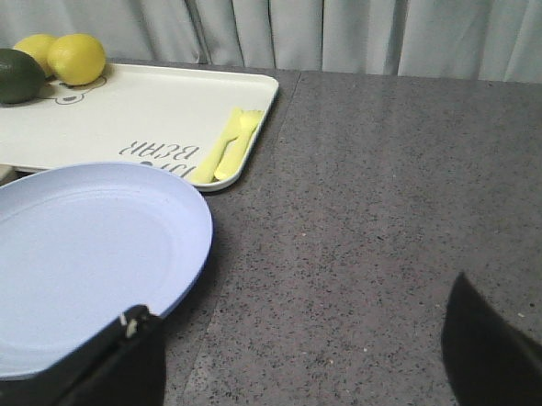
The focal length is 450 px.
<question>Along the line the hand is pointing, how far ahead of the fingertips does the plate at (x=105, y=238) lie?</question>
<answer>266 mm.</answer>
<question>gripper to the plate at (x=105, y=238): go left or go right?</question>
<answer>Left.</answer>
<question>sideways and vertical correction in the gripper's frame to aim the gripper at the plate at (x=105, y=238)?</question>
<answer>168 mm to the left, 93 mm down.</answer>
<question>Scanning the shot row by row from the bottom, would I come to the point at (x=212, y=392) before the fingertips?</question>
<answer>Yes.</answer>
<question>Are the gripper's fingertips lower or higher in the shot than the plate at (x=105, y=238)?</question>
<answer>Lower.</answer>
